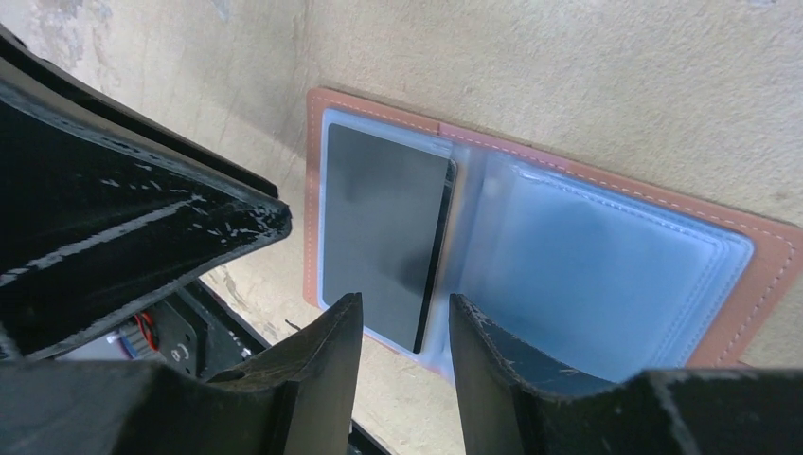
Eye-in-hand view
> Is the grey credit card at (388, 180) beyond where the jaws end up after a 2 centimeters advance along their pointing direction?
yep
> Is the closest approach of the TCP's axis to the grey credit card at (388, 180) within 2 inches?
yep
